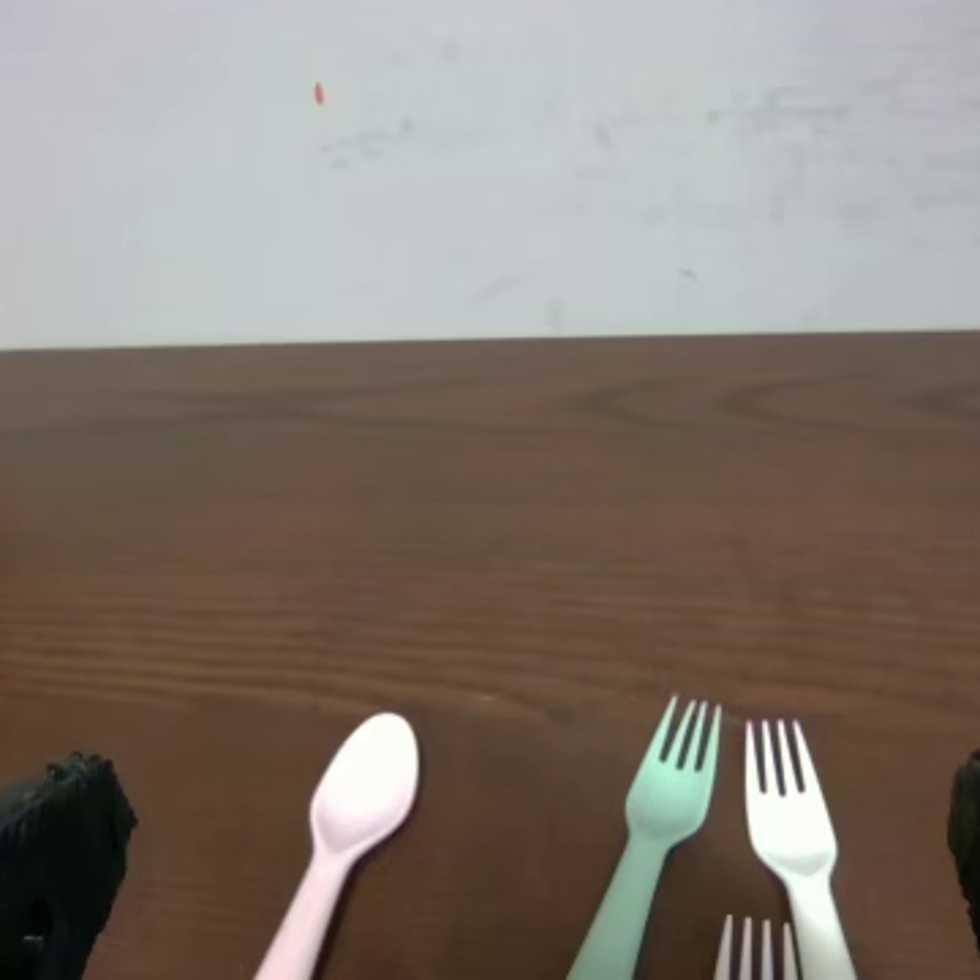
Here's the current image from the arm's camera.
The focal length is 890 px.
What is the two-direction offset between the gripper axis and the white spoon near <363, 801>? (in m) 0.054 left; 0.147 down
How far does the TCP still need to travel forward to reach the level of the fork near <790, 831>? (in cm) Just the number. 12.9
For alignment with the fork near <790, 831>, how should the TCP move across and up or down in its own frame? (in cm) 8.2 right; 14.3 down
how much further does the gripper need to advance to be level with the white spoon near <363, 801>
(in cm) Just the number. 14.5
